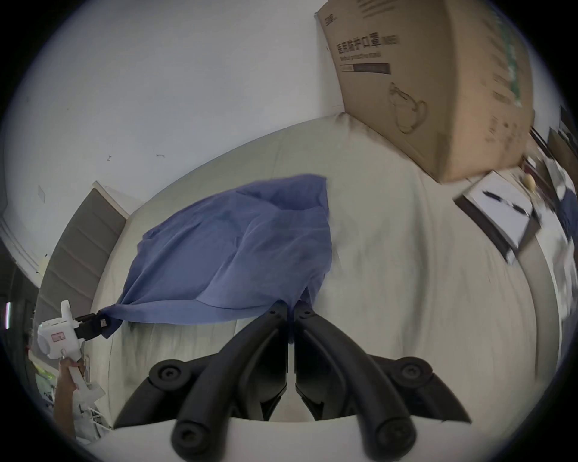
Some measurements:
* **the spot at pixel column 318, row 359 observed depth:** 2.4 inches
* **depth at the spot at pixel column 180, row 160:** 28.3 inches
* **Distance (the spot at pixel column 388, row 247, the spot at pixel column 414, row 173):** 7.9 inches
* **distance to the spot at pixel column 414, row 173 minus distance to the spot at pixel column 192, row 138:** -14.4 inches
